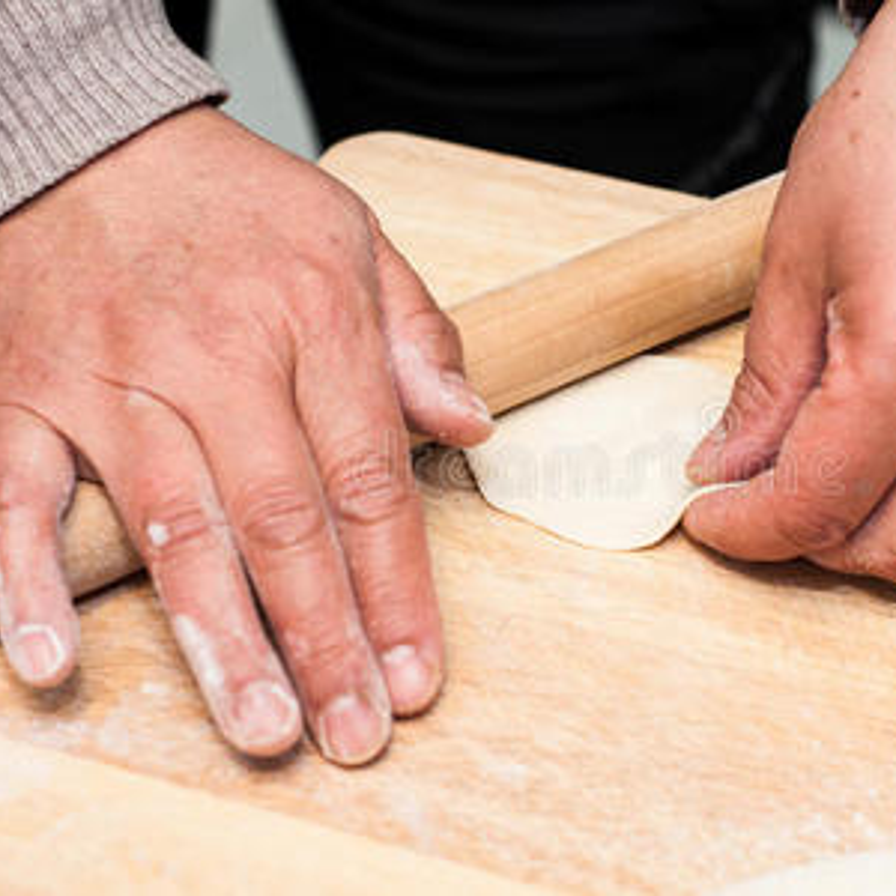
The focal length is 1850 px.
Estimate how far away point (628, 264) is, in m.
0.521
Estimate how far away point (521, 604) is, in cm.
46.8
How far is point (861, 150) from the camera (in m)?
0.441
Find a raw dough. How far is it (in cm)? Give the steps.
Position in the image: (604, 452)
Opposite edges: (491, 503), (727, 398)
Size in pixels = √((727 − 491)² + (503 − 398)²) = 258 px
Physical size ≈ 7.0 cm
Distance from the camera = focal length × physical size ÷ size in pixels = 1850 × 7.0 ÷ 258 = 50.2 cm
